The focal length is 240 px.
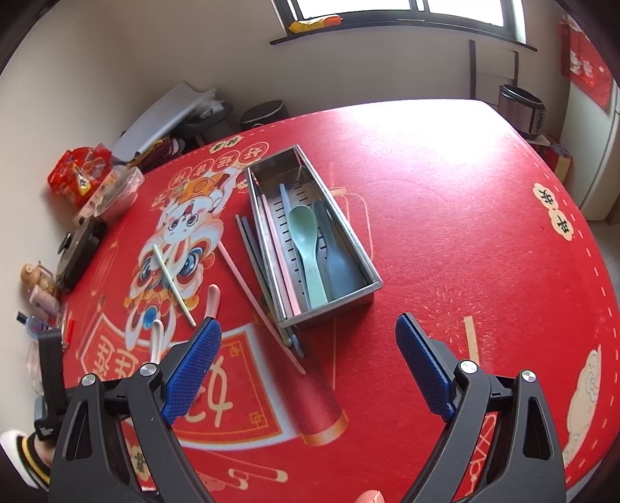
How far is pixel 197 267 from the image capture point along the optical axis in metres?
0.330

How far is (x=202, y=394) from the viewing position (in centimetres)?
22.0

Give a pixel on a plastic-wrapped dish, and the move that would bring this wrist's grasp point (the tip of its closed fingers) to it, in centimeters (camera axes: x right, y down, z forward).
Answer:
(112, 194), offset (-58.7, -22.8, 40.2)

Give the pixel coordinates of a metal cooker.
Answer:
[520, 108]

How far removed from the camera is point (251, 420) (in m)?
0.194

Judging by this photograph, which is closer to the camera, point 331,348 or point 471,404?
point 471,404

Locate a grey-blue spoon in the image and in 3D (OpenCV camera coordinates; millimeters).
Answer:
(336,259), at (32, 3, 248)

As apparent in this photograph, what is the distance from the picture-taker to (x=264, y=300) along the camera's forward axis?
26.8 cm

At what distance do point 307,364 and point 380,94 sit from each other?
51.80 inches

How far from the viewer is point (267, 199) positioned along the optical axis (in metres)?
0.366

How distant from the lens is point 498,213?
0.776 ft

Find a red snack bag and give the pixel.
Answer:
[79, 170]

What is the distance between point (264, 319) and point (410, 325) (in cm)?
18.2

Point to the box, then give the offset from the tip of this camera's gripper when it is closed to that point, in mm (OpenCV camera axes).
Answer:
[332, 308], offset (22, 7, 70)

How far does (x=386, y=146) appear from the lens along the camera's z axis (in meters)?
0.366

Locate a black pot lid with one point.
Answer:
(77, 252)

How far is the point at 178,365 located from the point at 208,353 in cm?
2.3

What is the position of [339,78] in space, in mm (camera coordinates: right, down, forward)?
(172, -912, 963)

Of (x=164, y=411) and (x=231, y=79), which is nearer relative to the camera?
(x=164, y=411)

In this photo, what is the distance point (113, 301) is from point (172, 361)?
43.2 centimetres

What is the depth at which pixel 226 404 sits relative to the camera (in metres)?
0.209

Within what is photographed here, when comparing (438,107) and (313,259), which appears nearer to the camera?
(313,259)

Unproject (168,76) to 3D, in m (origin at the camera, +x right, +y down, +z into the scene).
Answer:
(-0.775, -1.027, 0.892)
